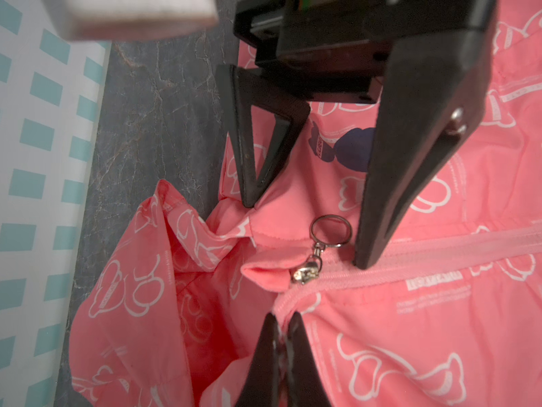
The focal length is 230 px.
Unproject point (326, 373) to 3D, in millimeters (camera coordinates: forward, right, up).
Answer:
(104, 26, -72)

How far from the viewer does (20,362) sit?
0.296m

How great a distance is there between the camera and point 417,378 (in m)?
0.114

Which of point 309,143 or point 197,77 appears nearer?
point 309,143

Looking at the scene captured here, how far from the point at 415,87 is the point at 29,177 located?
0.428 metres

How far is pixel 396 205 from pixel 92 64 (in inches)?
18.40

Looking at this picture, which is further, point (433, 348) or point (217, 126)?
point (217, 126)

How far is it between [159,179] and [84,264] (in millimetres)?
140

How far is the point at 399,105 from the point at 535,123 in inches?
6.56

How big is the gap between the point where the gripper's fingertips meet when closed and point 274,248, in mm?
38

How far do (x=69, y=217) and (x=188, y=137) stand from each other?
218 mm

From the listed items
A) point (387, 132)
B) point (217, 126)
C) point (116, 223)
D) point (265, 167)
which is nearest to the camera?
point (387, 132)

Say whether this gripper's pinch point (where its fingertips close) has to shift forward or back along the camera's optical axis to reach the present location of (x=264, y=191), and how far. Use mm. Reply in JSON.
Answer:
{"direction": "forward", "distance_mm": 49}

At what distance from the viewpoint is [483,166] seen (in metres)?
0.139

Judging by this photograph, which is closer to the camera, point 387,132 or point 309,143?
point 387,132

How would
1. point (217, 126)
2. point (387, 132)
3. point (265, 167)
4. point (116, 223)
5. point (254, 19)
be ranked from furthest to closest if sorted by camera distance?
point (116, 223) > point (217, 126) > point (265, 167) > point (254, 19) > point (387, 132)

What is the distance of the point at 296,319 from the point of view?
85mm

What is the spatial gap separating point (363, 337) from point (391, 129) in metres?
0.095

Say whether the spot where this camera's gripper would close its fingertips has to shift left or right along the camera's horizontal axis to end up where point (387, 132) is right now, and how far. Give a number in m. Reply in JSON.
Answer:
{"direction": "right", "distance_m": 0.034}

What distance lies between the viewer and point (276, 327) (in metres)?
0.084

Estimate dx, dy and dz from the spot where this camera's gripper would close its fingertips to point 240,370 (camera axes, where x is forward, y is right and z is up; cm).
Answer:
(2.1, -1.9, -3.1)

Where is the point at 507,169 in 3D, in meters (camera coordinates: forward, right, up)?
(0.140, 0.154, 0.021)

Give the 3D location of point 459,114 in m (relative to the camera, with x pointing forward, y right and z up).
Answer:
(0.071, 0.062, 0.027)

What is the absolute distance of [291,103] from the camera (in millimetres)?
140

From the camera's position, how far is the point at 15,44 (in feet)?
0.963

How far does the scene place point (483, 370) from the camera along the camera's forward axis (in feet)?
0.394

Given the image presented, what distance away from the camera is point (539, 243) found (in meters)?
0.129
